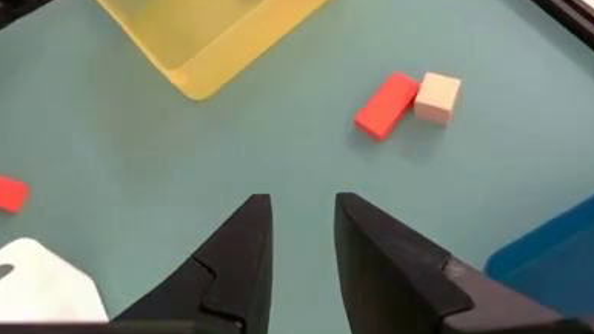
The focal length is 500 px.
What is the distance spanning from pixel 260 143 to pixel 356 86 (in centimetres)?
10.5

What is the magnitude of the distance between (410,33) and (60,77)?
39.0 cm

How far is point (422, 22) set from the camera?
492 millimetres

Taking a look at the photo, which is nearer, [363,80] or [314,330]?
[314,330]

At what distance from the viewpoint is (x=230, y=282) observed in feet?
0.224

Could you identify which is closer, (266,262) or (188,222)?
(266,262)

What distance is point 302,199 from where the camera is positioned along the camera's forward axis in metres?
0.441

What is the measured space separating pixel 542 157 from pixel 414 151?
99 mm

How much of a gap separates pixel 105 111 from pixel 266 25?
19.8 centimetres

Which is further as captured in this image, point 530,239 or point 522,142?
point 522,142

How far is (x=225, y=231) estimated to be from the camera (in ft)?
0.282

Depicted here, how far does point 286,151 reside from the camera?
46.4 centimetres

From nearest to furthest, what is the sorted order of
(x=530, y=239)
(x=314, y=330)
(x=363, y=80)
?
(x=530, y=239) → (x=314, y=330) → (x=363, y=80)

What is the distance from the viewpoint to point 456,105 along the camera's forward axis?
44.9cm

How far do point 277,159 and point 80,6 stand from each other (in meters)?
0.347

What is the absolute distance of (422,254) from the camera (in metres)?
0.079

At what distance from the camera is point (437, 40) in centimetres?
48.0

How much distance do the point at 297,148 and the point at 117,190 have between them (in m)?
0.181

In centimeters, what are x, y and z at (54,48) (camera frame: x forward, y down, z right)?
(58.1, -14.3, -29.3)

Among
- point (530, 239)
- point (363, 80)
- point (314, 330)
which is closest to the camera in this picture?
point (530, 239)

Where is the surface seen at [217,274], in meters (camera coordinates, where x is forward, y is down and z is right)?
(0.070, 0.015, -0.011)

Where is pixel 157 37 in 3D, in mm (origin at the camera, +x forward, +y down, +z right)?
(551, -146, -157)

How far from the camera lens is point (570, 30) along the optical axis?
45.4cm
